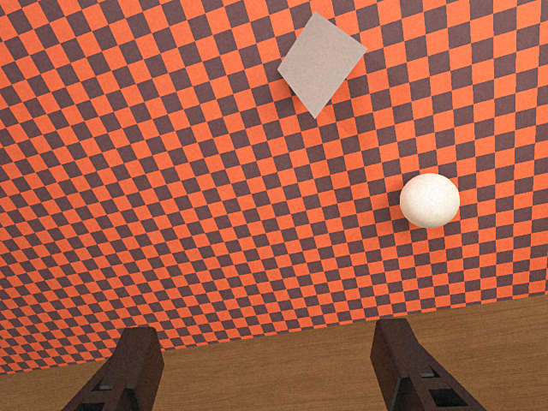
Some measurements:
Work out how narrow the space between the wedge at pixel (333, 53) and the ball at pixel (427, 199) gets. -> ~15 centimeters
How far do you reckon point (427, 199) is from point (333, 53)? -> ~19 centimeters
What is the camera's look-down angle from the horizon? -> ~61°
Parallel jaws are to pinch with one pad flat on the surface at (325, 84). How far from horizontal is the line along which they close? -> ~26°
